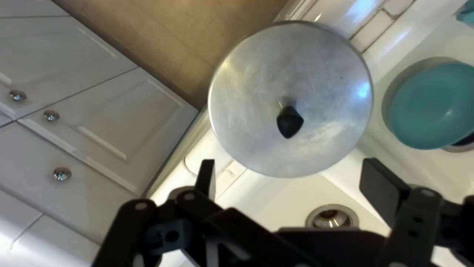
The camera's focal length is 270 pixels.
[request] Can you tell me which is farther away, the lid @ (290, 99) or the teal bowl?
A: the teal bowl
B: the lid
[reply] A
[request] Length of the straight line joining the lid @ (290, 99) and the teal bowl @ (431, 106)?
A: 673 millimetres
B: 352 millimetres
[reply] B
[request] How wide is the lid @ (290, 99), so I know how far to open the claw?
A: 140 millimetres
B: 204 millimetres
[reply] A
